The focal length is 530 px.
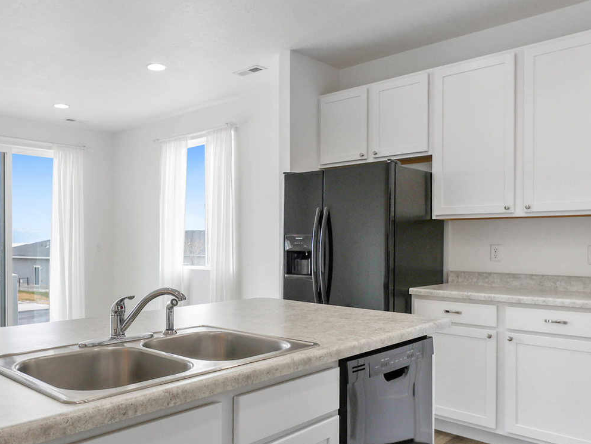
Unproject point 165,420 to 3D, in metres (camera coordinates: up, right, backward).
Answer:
(-0.43, -0.28, -1.08)

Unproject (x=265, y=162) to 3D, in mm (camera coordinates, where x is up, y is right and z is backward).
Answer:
(529, -296, -4804)

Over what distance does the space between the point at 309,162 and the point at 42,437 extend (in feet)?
11.3

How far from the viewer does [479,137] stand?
3437 millimetres

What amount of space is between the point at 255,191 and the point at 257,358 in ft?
11.8

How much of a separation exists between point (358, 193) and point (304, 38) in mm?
1202

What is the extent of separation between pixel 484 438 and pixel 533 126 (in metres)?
1.85

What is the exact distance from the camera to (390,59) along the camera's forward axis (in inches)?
167

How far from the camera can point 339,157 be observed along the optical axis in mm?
4079

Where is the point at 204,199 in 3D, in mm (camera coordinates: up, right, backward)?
(219, -952, -5319)

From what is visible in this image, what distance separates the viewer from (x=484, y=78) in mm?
3422

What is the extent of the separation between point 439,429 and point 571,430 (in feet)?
2.72

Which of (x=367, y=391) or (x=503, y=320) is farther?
(x=503, y=320)

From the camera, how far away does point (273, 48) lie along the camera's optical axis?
394cm

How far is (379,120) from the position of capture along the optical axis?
387 cm

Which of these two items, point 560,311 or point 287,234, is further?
point 287,234

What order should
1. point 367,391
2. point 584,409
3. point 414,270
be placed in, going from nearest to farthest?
point 367,391, point 584,409, point 414,270

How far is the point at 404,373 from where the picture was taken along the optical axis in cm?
185

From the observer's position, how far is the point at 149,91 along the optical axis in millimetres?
4850

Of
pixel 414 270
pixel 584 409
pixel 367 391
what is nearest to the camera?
pixel 367 391

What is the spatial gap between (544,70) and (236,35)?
189 cm

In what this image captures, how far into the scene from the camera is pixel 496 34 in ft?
12.4
